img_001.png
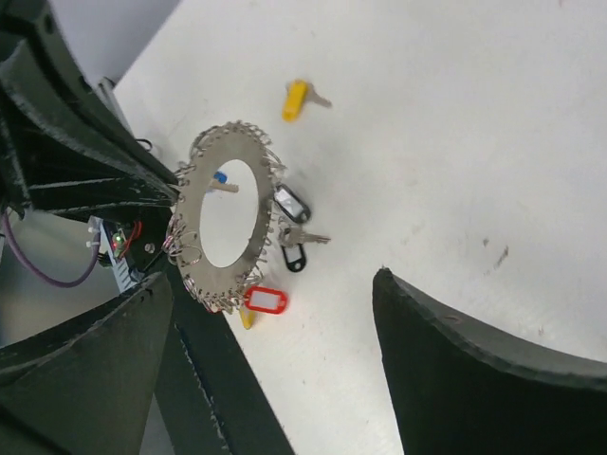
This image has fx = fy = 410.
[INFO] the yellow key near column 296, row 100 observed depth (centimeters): 44.2
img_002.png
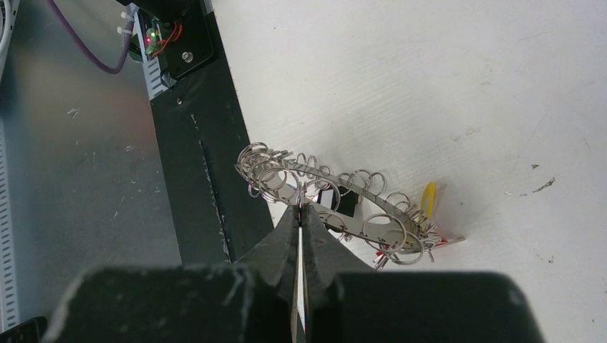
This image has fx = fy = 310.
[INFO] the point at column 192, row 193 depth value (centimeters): 36.4
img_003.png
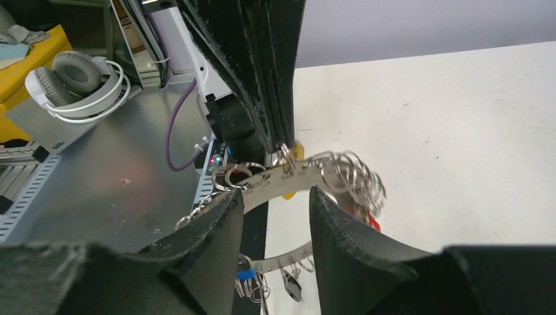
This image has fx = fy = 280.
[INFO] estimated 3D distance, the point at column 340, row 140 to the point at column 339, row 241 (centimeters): 43.7
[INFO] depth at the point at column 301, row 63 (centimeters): 75.7
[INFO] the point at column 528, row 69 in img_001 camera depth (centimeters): 33.4
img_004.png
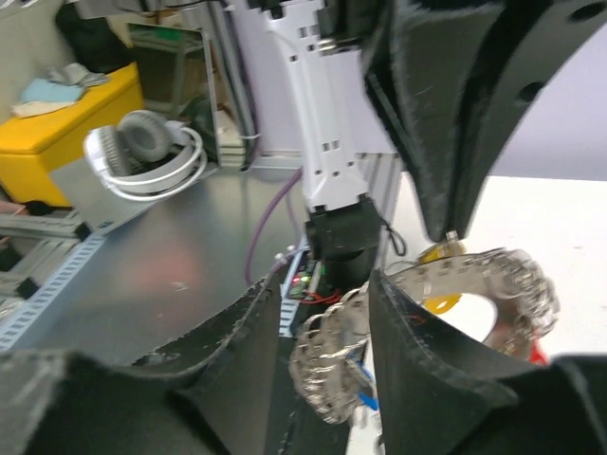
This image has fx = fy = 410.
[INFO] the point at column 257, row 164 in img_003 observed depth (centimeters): 48.6
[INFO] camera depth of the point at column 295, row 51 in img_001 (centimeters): 47.4
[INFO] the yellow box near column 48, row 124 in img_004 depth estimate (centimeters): 220.1
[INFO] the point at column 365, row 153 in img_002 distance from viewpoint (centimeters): 29.2
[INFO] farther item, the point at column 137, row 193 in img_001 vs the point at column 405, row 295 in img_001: point at column 137, row 193 in img_001
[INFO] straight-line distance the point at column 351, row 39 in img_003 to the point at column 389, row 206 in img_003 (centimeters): 46.8
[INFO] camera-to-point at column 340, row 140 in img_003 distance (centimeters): 50.4
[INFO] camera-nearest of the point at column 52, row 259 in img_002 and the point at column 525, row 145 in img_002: point at column 525, row 145 in img_002
